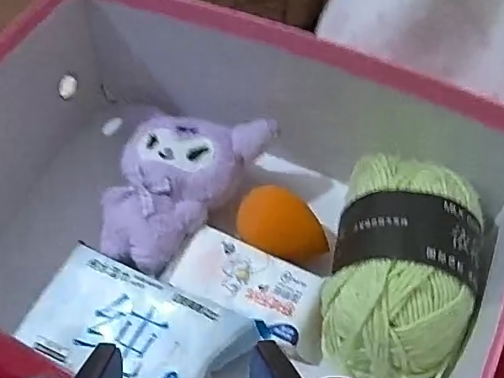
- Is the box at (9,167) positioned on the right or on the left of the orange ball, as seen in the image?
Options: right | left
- left
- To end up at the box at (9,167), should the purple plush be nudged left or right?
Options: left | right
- left
